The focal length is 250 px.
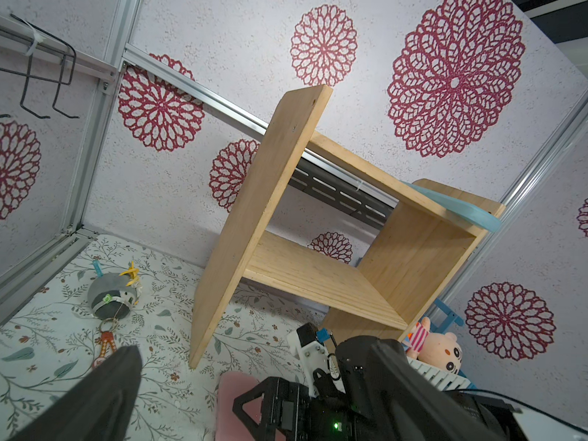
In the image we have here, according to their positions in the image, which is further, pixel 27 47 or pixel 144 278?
pixel 144 278

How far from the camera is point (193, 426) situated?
13.81 inches

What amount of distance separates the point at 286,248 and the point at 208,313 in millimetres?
213

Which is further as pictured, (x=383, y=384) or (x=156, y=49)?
(x=156, y=49)

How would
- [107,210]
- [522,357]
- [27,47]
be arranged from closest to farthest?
[27,47] < [107,210] < [522,357]

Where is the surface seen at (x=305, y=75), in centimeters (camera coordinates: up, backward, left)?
(34.4, -63.4, -2.5)

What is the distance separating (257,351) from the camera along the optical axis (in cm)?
54.4

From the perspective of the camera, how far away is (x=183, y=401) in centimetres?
37.0

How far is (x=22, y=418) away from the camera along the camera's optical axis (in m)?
0.247

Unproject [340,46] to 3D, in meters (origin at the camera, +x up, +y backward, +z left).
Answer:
(0.401, -0.627, -0.109)

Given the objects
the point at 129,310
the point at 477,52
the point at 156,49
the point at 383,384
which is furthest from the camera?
the point at 477,52

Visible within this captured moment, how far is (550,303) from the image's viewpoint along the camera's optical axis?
787 millimetres

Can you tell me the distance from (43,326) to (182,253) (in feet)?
1.224

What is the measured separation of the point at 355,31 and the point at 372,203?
0.405 meters

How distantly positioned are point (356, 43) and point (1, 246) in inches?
33.25

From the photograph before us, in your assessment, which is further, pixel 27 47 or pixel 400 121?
pixel 400 121

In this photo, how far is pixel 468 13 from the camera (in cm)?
67.5

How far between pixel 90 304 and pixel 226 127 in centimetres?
47.7

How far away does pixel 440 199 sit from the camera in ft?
1.465

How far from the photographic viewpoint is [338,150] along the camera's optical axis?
0.355m

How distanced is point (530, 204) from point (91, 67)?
1245 millimetres

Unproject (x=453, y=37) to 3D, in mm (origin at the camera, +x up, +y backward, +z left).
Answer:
(436, -688, -397)

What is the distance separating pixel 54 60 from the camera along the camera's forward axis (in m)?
0.308
